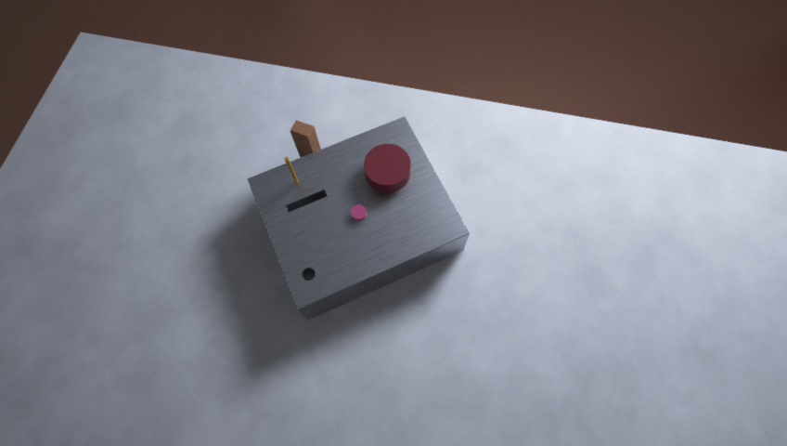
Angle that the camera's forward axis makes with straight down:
22 deg
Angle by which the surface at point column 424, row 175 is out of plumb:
90 deg
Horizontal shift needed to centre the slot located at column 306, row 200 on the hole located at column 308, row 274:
3 inches
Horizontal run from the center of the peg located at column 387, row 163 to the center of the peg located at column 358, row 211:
2 inches
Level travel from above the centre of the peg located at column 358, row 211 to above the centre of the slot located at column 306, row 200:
2 inches
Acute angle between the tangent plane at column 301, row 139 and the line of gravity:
1 deg
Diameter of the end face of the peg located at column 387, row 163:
2 inches
